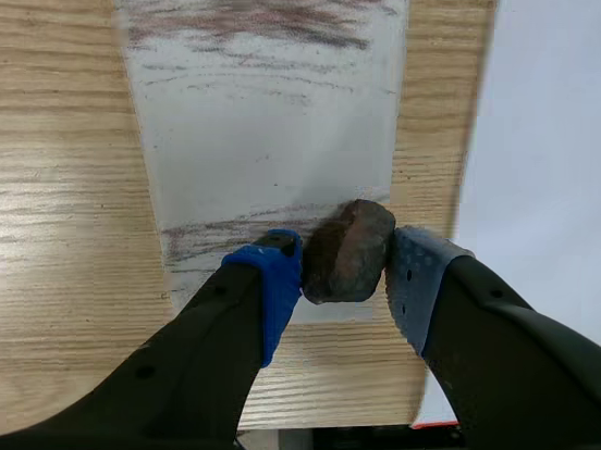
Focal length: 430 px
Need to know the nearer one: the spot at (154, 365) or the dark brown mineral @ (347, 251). The spot at (154, 365)
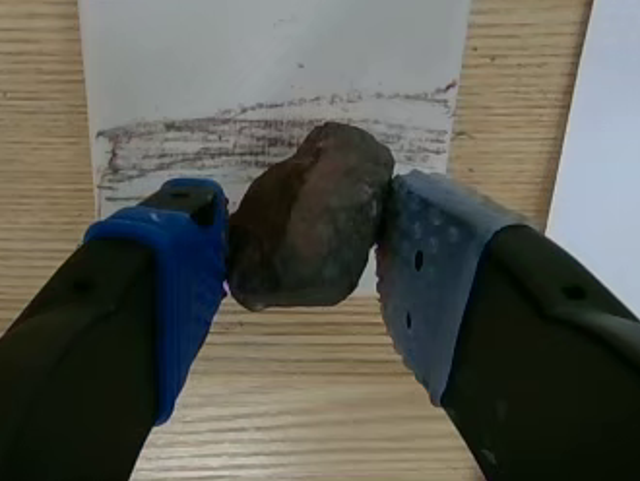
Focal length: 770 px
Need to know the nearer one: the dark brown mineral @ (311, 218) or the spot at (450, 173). The dark brown mineral @ (311, 218)
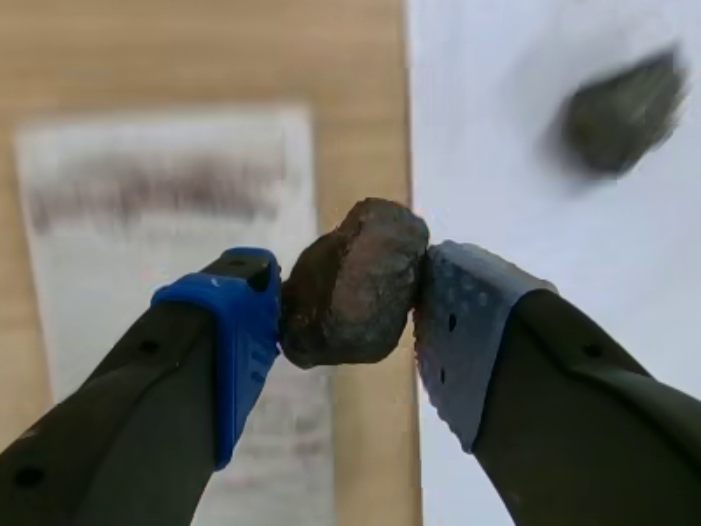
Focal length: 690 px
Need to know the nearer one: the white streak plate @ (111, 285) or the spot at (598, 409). The spot at (598, 409)
